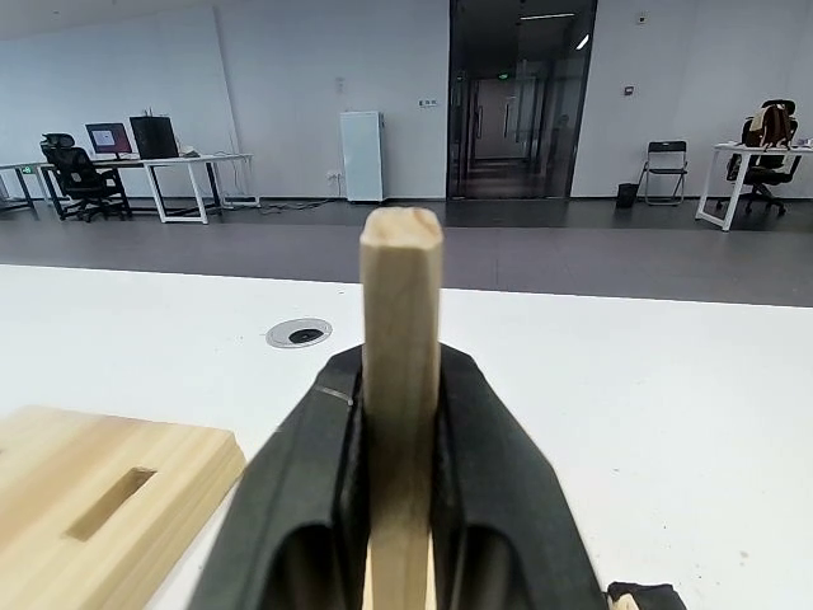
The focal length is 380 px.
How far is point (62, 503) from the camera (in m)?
0.14
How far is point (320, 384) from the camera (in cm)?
7.1
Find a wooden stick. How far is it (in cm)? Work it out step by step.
Location: (399, 329)
Edge pixels: (363, 408), (436, 408)
Apparent span = 436 - 363 = 73 px
Physical span: about 1.3 cm
Depth = focal length * physical span / apparent span = 380 * 1.3 / 73 = 6.8 cm
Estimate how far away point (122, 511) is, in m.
0.14
